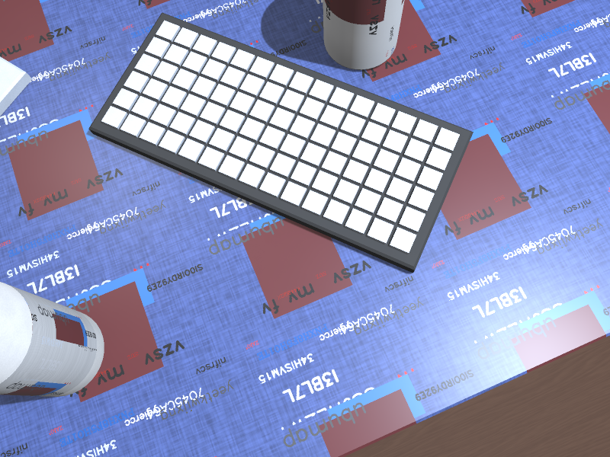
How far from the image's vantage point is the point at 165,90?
0.499 meters

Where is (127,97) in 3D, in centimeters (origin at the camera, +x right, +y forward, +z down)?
(-15.4, 49.6, -11.3)

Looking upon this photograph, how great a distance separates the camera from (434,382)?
0.430m

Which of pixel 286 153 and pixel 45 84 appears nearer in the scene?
pixel 286 153

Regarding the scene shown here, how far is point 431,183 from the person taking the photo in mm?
460

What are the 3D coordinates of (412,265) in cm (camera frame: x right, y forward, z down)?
(8.4, 44.4, 2.9)

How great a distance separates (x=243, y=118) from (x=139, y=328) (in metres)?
0.193

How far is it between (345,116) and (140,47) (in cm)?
19.6

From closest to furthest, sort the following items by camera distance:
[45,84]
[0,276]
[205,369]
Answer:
[205,369]
[0,276]
[45,84]

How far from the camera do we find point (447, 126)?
478 millimetres

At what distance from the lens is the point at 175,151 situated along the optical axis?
0.479 m

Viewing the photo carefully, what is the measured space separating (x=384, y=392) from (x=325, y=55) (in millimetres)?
298

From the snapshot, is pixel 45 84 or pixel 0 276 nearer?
pixel 0 276

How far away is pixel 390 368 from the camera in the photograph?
0.435 meters

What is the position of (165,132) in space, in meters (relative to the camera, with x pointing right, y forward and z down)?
(-0.119, 0.488, -0.082)

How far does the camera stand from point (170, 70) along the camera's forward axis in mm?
502

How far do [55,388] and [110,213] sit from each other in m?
0.150

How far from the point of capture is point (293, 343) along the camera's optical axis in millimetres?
444

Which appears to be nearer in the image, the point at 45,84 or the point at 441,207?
the point at 441,207

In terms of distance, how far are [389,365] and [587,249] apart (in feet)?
0.605

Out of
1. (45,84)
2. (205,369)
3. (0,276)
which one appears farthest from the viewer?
(45,84)

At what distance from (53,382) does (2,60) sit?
0.303 m

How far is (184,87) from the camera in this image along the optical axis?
49.6cm
